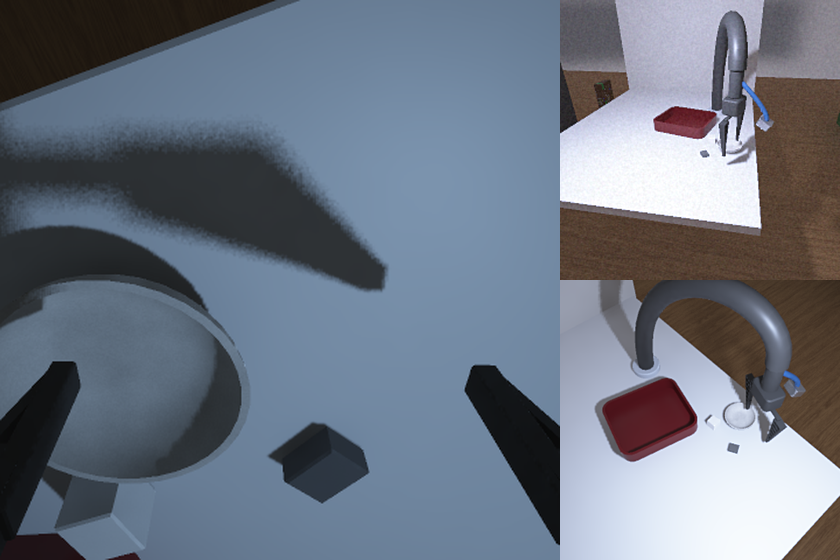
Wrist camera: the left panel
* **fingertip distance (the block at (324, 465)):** 8.4 centimetres
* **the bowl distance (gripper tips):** 7.2 centimetres
